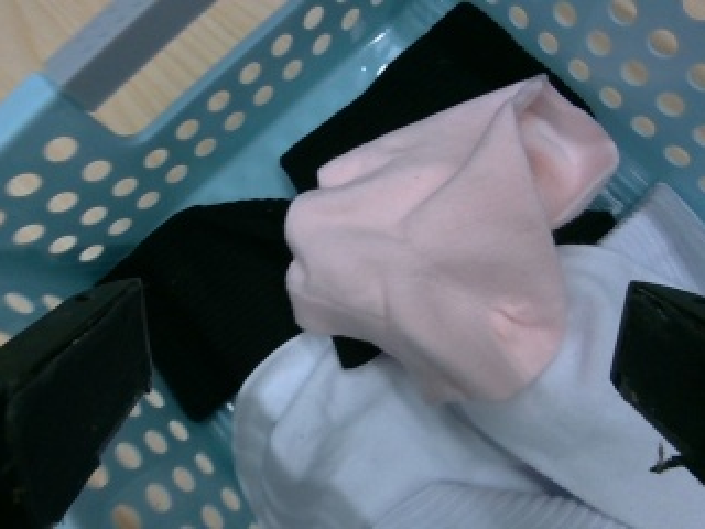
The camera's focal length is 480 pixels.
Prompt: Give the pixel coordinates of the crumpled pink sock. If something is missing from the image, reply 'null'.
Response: (446,252)

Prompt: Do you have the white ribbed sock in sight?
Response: yes

